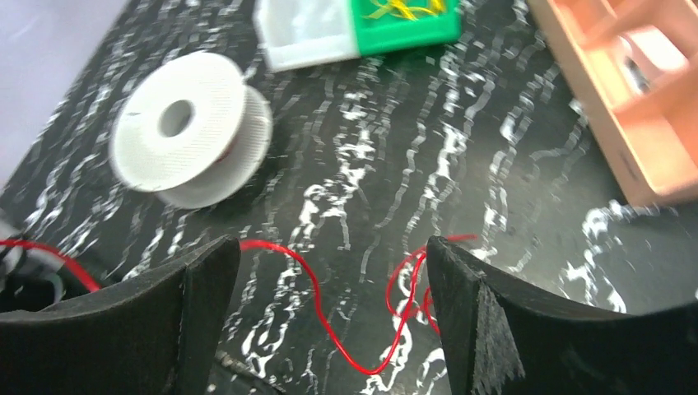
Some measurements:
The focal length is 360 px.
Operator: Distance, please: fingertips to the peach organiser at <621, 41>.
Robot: 0.359 meters.
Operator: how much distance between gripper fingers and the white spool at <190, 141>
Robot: 0.338 meters.
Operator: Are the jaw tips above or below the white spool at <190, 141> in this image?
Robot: Below.
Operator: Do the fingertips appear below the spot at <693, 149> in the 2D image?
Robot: Yes.
